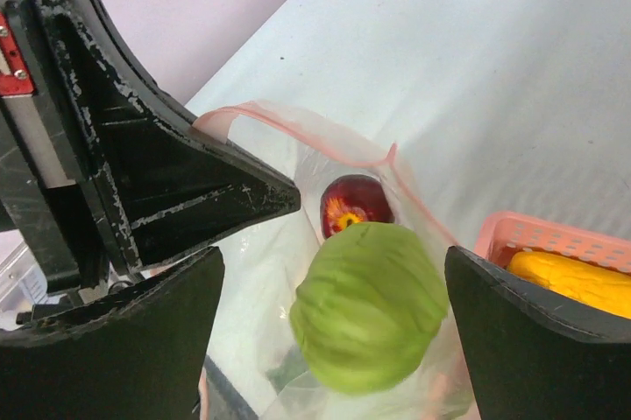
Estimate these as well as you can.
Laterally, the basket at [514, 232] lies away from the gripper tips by 6.3 inches to the right.
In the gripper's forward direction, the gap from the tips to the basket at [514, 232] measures 4.6 inches.
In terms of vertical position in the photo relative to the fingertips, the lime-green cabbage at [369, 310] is further down.
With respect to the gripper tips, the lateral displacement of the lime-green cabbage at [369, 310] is 0.7 inches to the right.
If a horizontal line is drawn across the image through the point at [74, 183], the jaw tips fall below it.
